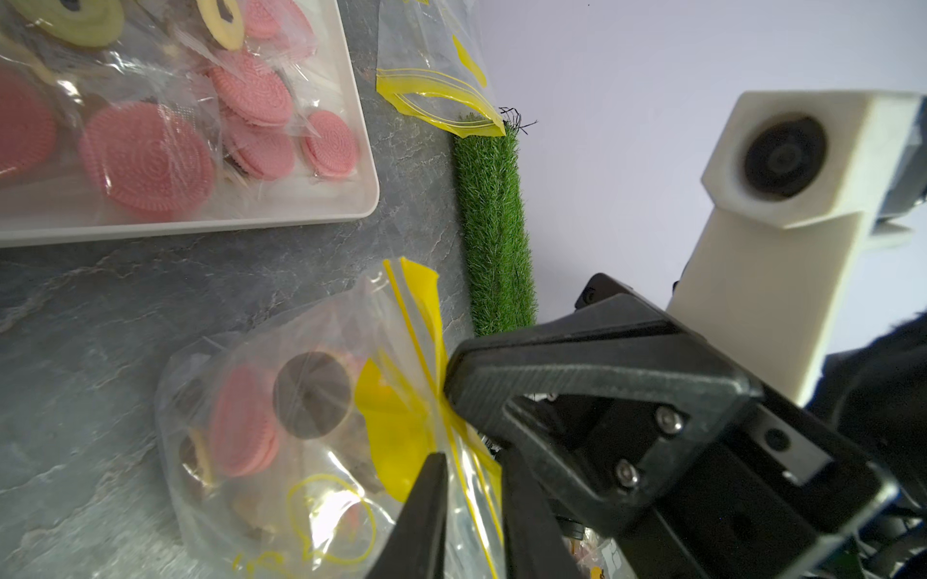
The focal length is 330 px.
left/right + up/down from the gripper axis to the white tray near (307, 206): Left: 4.4 inches and up: 1.3 inches.
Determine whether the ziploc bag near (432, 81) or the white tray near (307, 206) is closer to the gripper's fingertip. The white tray.
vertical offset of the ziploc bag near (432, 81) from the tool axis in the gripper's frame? Up: 4.4 inches.
